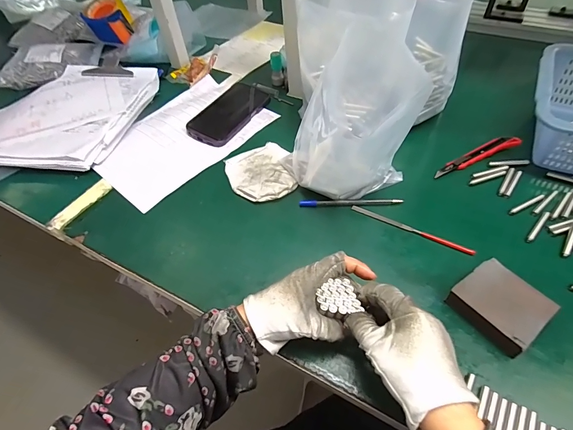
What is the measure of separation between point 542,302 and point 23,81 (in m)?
1.041

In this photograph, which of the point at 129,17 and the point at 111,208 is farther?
the point at 129,17

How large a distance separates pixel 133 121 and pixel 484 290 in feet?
2.025

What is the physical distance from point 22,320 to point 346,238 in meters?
1.764

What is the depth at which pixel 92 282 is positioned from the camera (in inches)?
67.19

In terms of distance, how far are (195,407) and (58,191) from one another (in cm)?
42.3

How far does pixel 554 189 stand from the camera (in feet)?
1.523

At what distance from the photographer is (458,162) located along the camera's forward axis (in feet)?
1.668

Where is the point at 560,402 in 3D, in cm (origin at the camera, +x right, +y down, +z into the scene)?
(24.8, 16.9, 30.1)

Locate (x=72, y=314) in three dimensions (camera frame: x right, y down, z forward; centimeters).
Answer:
(-104.7, 49.1, 168.9)

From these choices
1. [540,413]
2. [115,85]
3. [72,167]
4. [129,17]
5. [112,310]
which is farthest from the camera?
[112,310]

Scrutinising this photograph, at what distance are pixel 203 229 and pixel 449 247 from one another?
0.321m

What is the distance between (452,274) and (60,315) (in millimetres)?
1844

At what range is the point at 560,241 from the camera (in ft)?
1.359

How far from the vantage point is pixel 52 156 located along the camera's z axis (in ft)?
1.838

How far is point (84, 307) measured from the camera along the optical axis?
1708 millimetres

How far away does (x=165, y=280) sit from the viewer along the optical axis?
42.6 cm

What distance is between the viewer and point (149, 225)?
1.587ft

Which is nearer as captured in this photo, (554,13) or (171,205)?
(171,205)

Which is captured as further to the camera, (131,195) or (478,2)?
(478,2)

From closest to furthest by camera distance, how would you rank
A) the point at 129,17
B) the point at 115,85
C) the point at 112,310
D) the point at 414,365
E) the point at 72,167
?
the point at 414,365, the point at 72,167, the point at 115,85, the point at 129,17, the point at 112,310

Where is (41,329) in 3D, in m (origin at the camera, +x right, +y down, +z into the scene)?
(-1.151, 0.539, 1.620)

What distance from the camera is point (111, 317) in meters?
1.767
